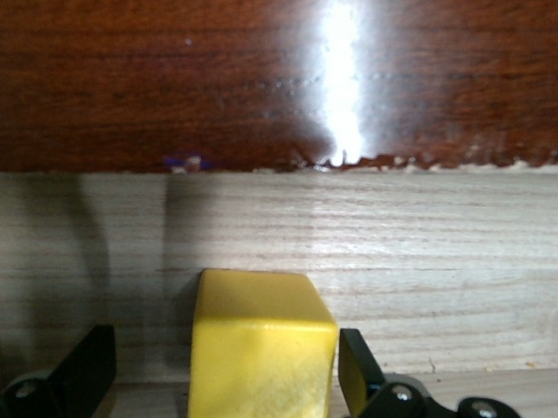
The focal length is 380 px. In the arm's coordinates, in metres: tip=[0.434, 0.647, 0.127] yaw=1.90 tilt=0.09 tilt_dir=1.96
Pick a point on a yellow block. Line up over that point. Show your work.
Yellow block: pixel (265, 334)
Where the gripper would land: (230, 337)
Gap right in the picture ≈ 0.011 m
Gap up in the picture ≈ 0.016 m
Picture right, in the arm's axes = (cos(yaw), sin(yaw)) = (cos(1.90), sin(1.90)) = (-0.323, 0.946)
Picture up, in the arm's axes = (-sin(yaw), cos(yaw)) = (-0.946, -0.323)
Move = gap right × picture right + gap up × picture up = 0.011 × (-0.323, 0.946) + 0.016 × (-0.946, -0.323) = (-0.019, 0.005) m
New position = tip + move = (0.434, 0.647) + (-0.019, 0.005) = (0.415, 0.652) m
Length of the move = √((-0.019)² + 0.005²) = 0.01965 m
Lined up to begin with (within 0.02 m)? 0.01965 < 0.02, so yes
